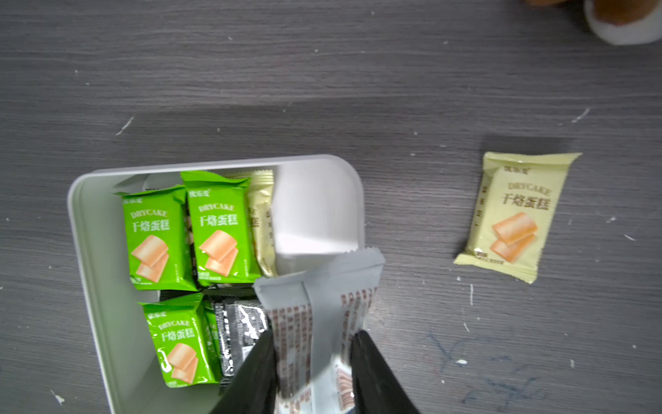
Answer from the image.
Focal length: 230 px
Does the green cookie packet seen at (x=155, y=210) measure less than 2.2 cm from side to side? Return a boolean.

false

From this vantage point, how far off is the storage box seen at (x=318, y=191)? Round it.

approx. 18 cm

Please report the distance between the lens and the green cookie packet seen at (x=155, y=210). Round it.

approx. 16 cm

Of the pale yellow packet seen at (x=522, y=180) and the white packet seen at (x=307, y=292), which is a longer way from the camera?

the pale yellow packet

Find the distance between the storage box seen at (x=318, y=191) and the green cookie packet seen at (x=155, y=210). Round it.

approx. 12 cm

